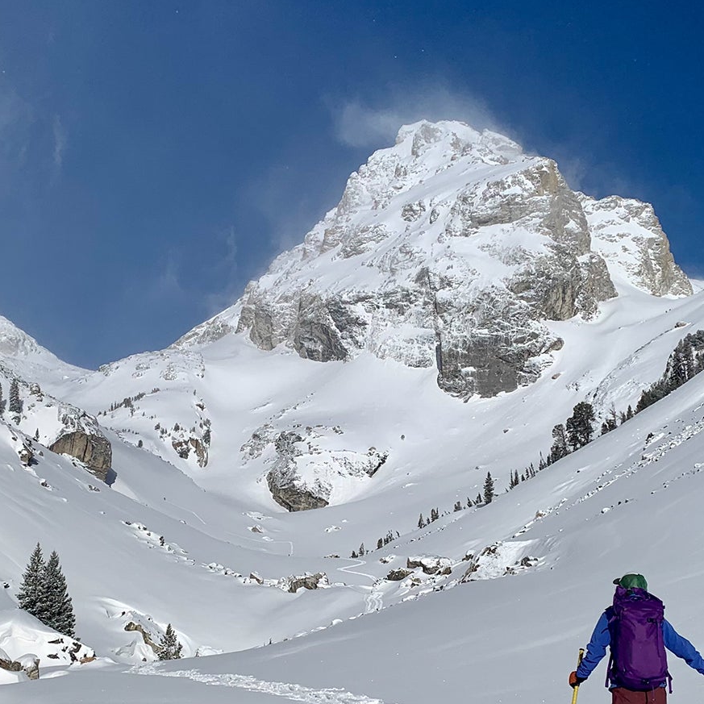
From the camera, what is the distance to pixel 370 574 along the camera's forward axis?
5389 cm

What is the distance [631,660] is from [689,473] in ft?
72.9

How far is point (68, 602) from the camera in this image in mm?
36752

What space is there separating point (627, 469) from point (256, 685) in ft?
99.1

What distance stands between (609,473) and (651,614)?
40986mm

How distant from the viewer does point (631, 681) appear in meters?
5.85

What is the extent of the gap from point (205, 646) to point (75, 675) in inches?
1010

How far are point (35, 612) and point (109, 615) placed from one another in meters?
7.25

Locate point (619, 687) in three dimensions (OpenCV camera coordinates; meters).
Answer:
(2.27, 2.85, 5.95)

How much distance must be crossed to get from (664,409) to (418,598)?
44.2 meters

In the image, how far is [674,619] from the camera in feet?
39.2

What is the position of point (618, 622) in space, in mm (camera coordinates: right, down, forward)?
(2335, 2367, 6210)

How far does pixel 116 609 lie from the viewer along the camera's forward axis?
43062 millimetres

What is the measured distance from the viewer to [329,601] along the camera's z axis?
44491 mm

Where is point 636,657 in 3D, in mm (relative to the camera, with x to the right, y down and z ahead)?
(2386, 2559, 5887)

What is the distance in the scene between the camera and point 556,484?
5165 cm

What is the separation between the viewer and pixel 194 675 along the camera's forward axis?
20.2 meters

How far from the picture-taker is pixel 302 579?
177 ft
